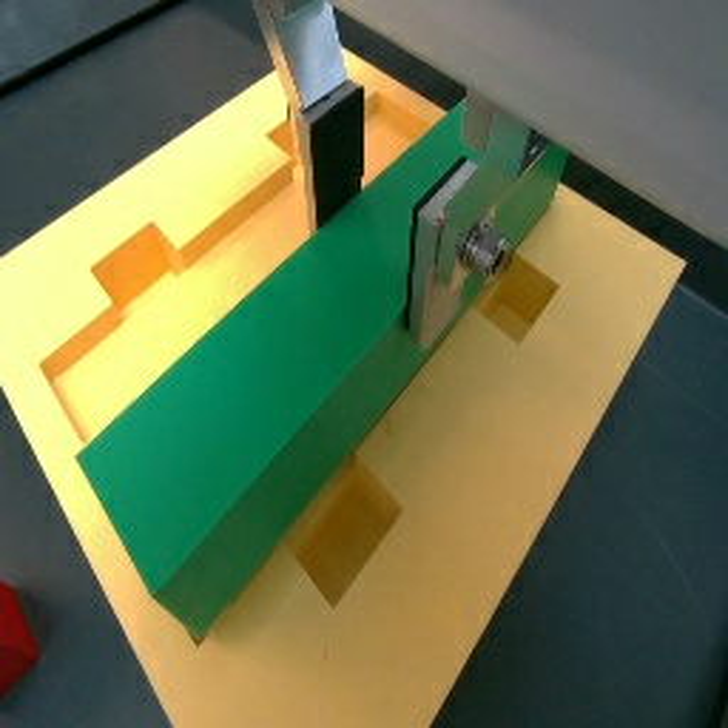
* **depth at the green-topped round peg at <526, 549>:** green-topped round peg not found
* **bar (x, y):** <271, 427>
